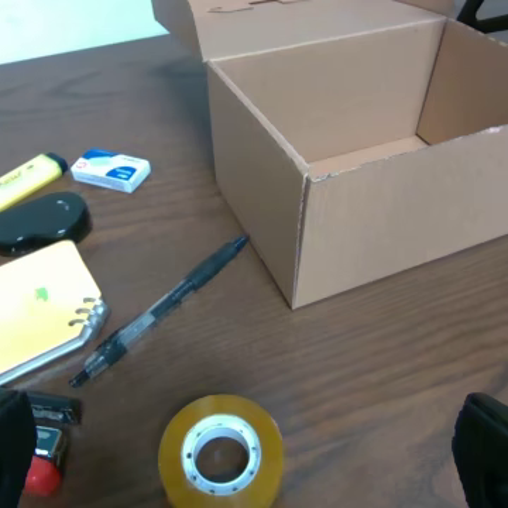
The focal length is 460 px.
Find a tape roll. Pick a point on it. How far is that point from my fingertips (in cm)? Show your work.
Where the fingertips would meet: pixel (236, 416), depth ≈ 9.5 cm
Tape roll: pixel (229, 416), depth ≈ 21.4 cm
Forward = object depth - fingertip depth = 21.4 - 9.5 = 11.9 cm
Right of the fingertips ≈ -0.5 cm
Down from the fingertips ≈ 4.2 cm
Straight-line distance = sqrt(forward^2 + right^2 + down^2) = sqrt(11.9^2 + (-0.5)^2 + 4.2^2) = 12.6 cm
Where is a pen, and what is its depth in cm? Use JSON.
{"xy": [119, 343], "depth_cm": 25.6}
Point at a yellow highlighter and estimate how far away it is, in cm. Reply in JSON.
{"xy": [44, 168], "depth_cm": 36.0}
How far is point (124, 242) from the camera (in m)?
0.32
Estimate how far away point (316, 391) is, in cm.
24.1
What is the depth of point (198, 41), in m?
0.31
